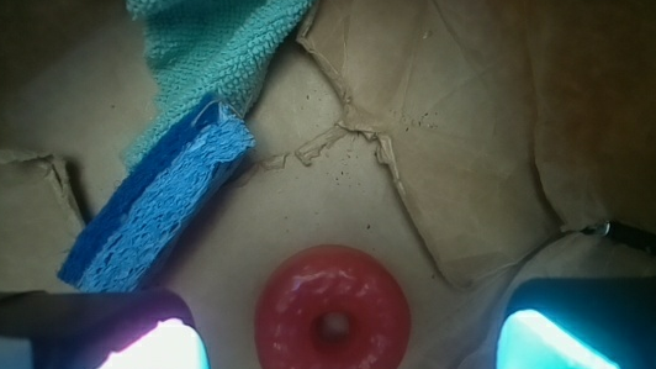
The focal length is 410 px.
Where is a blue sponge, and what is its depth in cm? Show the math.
Location: (127, 240)
Endpoints: (127, 178), (184, 226)
Size in pixels = √((184 − 127)² + (226 − 178)²) = 75 px
Actual size ≈ 2.2 cm
Depth = focal length × actual size / size in pixels = 410 × 2.2 / 75 = 12.0 cm
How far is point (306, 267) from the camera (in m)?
0.137
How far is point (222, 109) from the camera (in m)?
0.122
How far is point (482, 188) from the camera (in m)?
0.165
